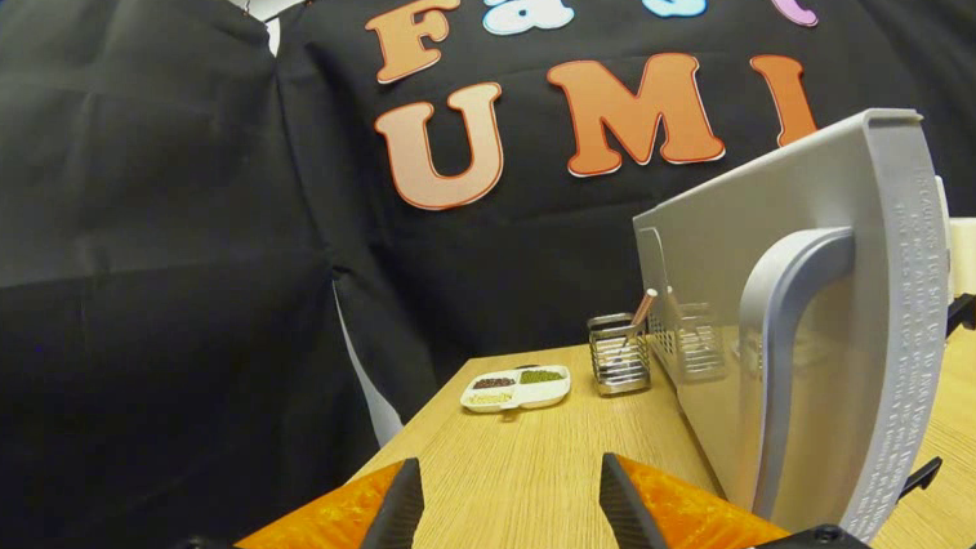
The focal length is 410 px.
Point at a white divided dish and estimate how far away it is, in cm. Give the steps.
Location: (524, 393)
Edges: (462, 395), (570, 383)
Size in the image = √((570 − 462)² + (395 − 383)²) = 109 px
Real size ≈ 17.4 cm
Depth = focal length × real size / size in the image = 410 × 17.4 / 109 = 65.4 cm
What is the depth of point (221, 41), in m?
0.779
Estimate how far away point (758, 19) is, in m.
0.760
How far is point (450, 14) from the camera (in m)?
0.949
